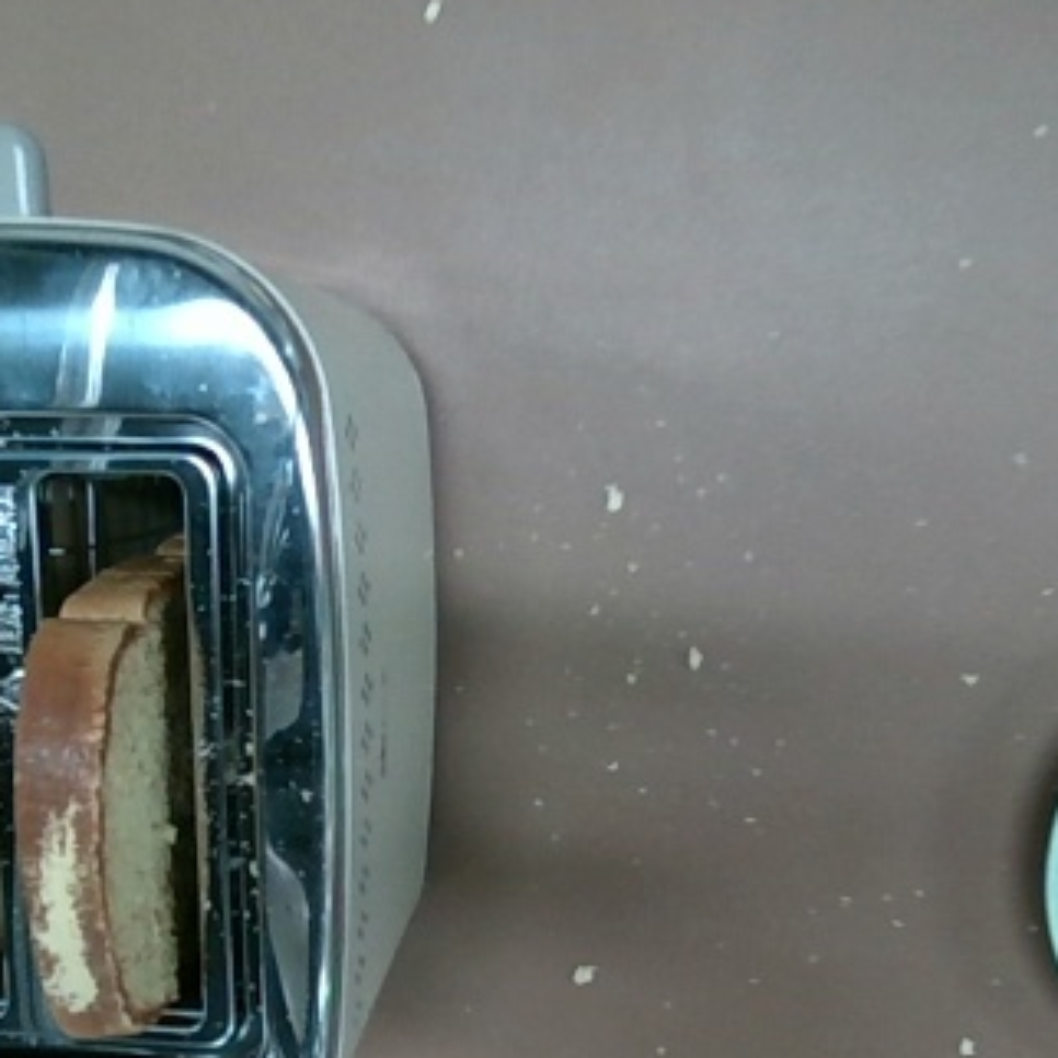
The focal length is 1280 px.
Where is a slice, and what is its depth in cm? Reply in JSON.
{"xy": [103, 757], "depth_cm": 26.2}
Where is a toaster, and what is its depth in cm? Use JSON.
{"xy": [37, 395], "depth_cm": 28.5}
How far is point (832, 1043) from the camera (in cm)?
49.5
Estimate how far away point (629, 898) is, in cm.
49.0
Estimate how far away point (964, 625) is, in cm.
45.8
